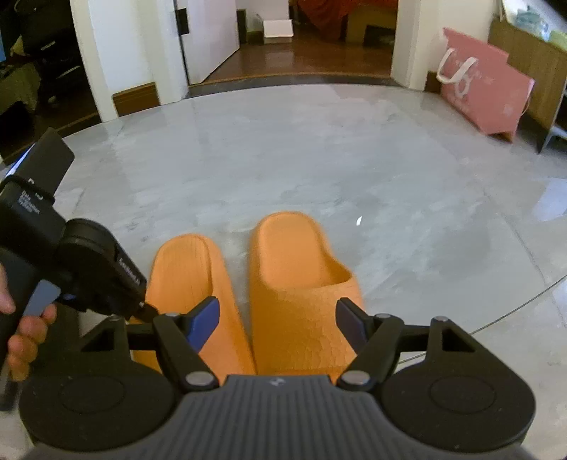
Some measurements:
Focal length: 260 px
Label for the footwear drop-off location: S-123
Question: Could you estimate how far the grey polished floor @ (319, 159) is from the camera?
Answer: 43.6 centimetres

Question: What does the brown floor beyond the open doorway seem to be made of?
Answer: It appears to be made of wood or a wood-like material.

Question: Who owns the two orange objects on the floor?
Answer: The photo does not show who owns them, so I cannot tell.

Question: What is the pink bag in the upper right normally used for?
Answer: It is normally used for carrying or storing belongings.

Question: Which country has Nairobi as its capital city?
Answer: Kenya

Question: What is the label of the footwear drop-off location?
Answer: The footwear drop-off location is labelled S-123.

